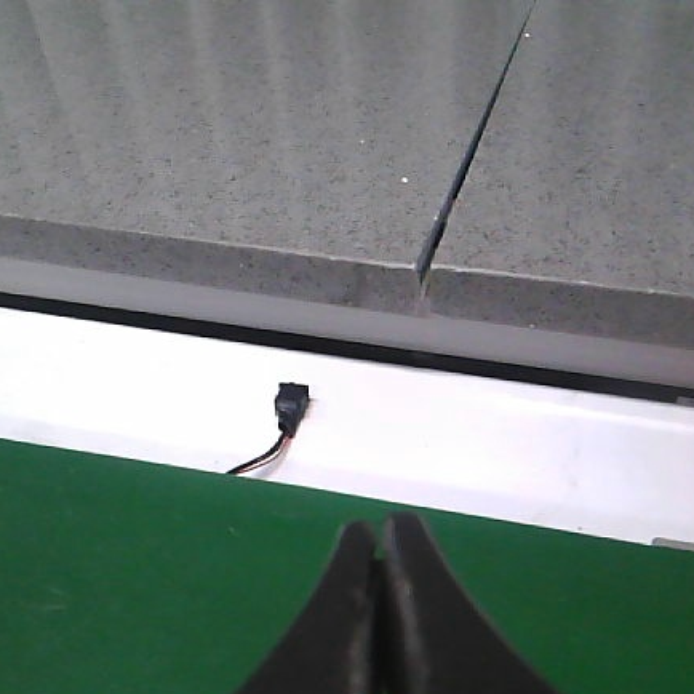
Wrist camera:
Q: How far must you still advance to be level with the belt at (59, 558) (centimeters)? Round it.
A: 22 cm ahead.
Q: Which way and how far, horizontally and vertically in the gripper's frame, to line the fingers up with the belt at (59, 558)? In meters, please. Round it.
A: Go 0.15 m to the left and 0.15 m down.
